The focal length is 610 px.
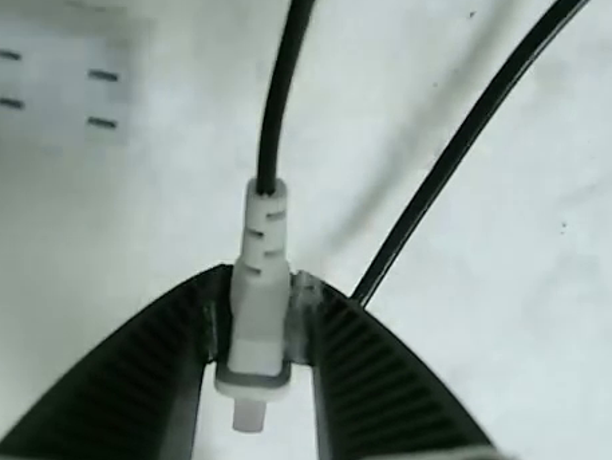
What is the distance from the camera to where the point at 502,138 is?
6.55 inches

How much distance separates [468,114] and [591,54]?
33 mm

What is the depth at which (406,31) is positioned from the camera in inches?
5.90

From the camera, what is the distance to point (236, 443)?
23.8 cm

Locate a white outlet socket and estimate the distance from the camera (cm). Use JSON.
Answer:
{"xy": [38, 70], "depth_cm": 13.5}

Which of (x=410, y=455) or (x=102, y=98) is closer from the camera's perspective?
(x=410, y=455)

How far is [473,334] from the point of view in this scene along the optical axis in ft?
0.676

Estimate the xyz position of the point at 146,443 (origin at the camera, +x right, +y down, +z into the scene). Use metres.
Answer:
(-0.022, 0.030, 0.085)

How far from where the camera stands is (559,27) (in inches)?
5.55

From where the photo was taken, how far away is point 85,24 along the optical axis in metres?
0.139

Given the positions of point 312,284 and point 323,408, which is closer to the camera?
point 323,408

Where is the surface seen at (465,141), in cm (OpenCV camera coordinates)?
(4.0, -2.3, 15.7)

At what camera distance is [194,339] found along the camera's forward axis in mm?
110

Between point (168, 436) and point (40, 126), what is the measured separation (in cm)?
8.8

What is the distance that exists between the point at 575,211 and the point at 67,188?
0.147 m

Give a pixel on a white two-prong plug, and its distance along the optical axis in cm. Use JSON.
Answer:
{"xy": [257, 278], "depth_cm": 12.2}

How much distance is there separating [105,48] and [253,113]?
0.043 meters

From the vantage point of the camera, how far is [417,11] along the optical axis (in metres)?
0.147

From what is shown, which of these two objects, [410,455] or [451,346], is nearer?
[410,455]
